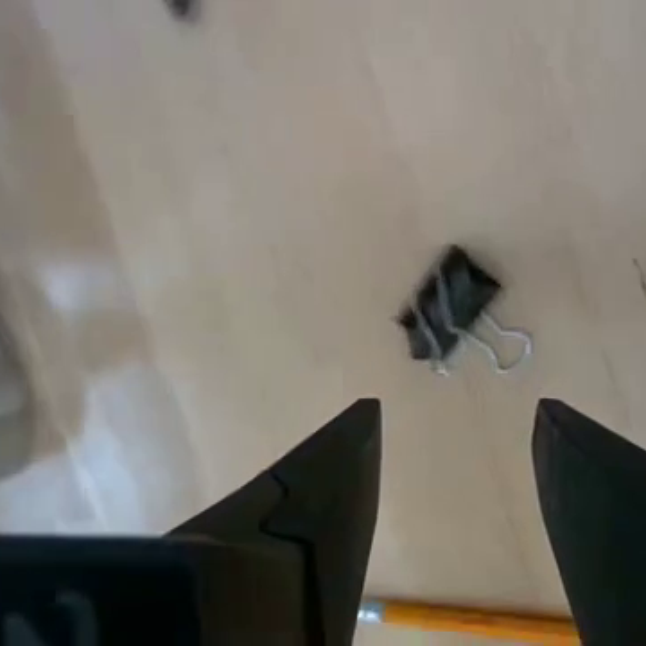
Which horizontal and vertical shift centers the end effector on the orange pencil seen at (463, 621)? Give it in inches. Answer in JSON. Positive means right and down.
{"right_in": 0.4, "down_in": 4.5}
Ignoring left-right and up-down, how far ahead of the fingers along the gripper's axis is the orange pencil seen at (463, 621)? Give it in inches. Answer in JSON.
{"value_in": 2.5}
